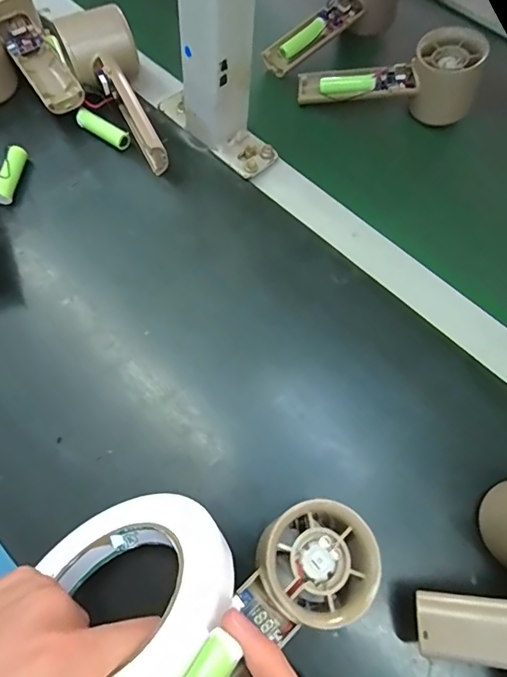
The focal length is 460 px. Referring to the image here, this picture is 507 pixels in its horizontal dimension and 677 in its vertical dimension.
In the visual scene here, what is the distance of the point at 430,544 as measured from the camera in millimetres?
288

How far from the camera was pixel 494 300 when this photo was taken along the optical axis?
0.497 m

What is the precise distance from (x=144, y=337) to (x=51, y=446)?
0.308ft

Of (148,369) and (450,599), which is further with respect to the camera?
(148,369)

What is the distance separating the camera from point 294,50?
440mm

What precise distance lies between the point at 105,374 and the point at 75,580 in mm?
127

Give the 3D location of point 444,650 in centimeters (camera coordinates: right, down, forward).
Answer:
(9.9, 16.2, 23.9)

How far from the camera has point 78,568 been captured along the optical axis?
0.824ft

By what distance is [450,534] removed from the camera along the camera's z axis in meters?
0.288

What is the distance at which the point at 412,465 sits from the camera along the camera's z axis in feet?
1.013

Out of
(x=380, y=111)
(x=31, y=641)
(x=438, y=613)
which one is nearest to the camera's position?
(x=31, y=641)

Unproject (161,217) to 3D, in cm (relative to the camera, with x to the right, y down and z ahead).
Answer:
(-7.4, -9.7, 36.9)

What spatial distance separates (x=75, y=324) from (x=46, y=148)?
0.173 metres

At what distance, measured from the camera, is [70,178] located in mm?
384

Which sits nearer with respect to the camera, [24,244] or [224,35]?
[224,35]

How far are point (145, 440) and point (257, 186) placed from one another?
0.222m

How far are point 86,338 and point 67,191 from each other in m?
0.136

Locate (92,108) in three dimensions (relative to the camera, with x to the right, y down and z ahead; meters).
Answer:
(-0.137, -0.194, 0.390)

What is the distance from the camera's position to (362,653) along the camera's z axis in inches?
10.37

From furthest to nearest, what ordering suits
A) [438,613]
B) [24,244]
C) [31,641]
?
[24,244] > [438,613] > [31,641]

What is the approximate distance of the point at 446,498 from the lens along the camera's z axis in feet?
0.982

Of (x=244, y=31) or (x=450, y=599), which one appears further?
(x=244, y=31)

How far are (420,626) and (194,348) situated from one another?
0.212m
